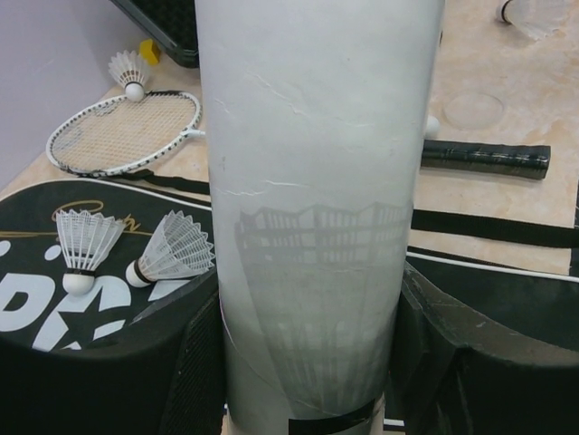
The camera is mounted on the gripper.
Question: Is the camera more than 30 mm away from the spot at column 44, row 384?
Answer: yep

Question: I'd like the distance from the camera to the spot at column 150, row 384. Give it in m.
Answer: about 0.068 m

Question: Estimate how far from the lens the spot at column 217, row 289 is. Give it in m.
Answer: about 0.106 m

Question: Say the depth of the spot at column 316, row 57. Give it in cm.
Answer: about 7.3 cm

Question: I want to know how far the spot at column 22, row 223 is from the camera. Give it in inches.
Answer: about 19.2 in

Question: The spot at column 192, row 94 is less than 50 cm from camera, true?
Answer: nope

